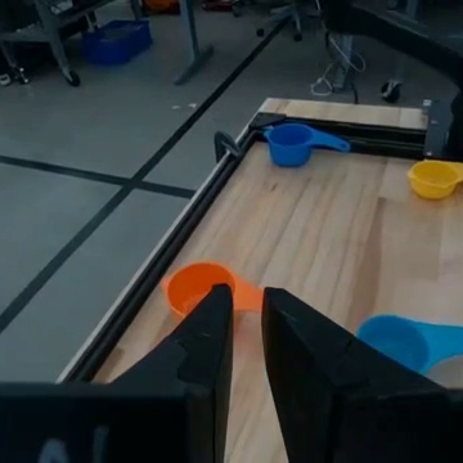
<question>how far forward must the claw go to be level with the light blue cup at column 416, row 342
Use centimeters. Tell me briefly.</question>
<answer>Around 26.3 cm forward.</answer>
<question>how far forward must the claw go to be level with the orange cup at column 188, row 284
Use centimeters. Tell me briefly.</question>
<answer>Around 36.4 cm forward.</answer>
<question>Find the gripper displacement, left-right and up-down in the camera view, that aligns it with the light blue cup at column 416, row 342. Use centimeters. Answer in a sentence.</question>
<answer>Adjust 19.4 cm to the right and 19.1 cm down.</answer>
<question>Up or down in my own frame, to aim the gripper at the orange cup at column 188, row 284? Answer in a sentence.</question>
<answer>In the tool frame, pointing straight at the orange cup at column 188, row 284 requires the gripper to move down.</answer>
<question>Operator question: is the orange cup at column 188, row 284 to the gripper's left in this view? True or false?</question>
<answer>true</answer>
